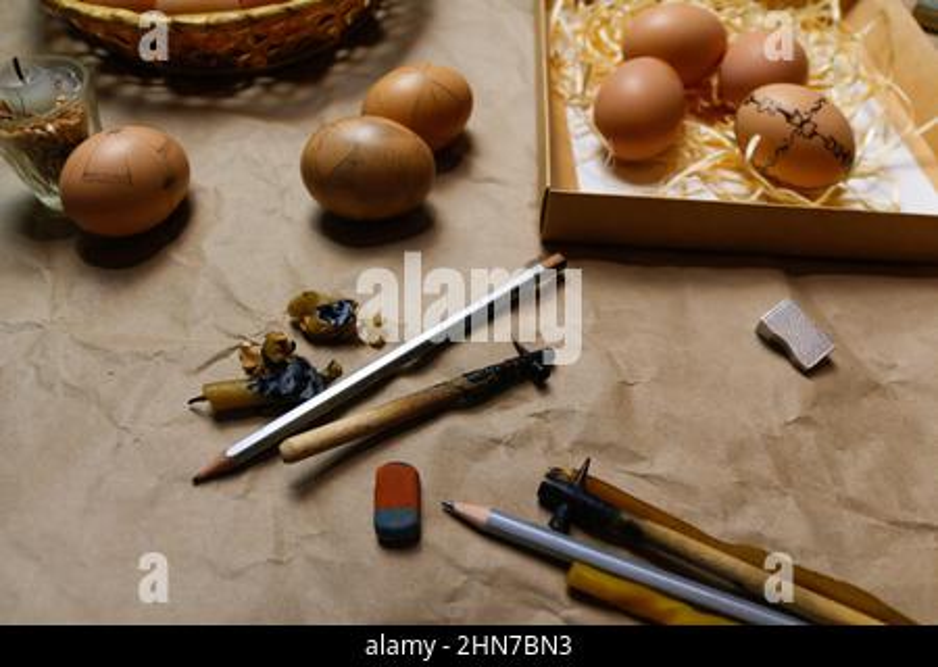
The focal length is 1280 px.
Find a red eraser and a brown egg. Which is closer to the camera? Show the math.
Red eraser: at (397, 503), depth: about 49.0 cm
Brown egg: at (367, 167), depth: about 57.1 cm
Depths: 49.0 < 57.1
Closer to the camera: red eraser
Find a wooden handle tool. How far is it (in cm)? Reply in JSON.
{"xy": [680, 545], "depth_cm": 47.5}
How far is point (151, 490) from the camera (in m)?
0.498
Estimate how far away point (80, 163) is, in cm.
55.7
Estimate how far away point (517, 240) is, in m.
0.607
